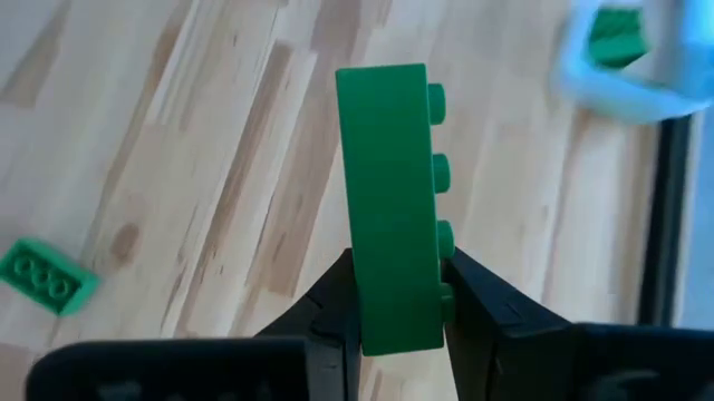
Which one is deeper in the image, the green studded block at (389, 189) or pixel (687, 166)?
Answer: pixel (687, 166)
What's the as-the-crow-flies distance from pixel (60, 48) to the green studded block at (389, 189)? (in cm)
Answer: 39.6
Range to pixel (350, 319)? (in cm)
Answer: 7.2
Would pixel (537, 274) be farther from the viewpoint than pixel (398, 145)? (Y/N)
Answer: Y
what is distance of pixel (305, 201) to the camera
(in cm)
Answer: 33.2
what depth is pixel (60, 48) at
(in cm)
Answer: 33.0
